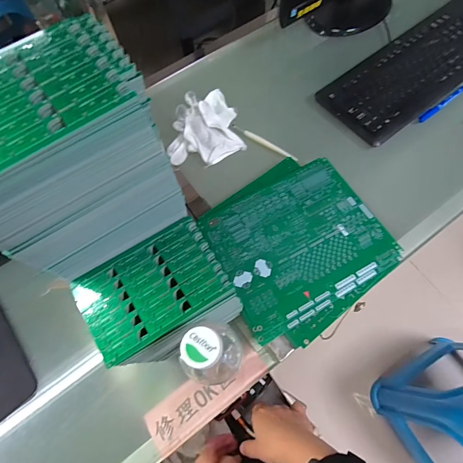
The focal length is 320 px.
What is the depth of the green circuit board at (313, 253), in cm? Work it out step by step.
Edges: (246, 325), (375, 216)
Real span ≈ 26.0 cm
Apparent span = √((375 - 246)² + (325 - 216)²) = 169 px
Distance from the camera = focal length · real span / apparent span = 320 · 26.0 / 169 = 49.2 cm
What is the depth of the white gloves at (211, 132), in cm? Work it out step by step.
Edges: (167, 147), (247, 147)
Real span ≈ 14.8 cm
Apparent span = 247 - 167 = 80 px
Distance from the camera = focal length · real span / apparent span = 320 · 14.8 / 80 = 59.2 cm
